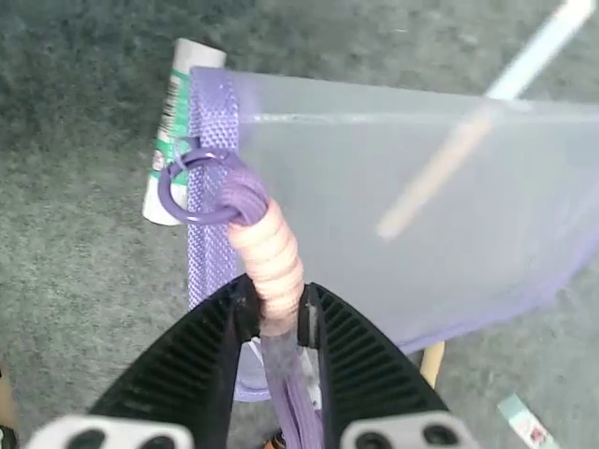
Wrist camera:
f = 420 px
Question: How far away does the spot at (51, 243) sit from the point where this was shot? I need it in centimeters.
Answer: 21.0 cm

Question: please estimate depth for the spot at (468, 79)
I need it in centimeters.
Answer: 20.0 cm

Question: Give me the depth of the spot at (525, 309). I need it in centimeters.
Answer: 25.8 cm

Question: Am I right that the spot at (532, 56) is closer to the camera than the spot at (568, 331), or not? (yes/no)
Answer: Yes

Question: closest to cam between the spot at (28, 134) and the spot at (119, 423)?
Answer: The spot at (119, 423)

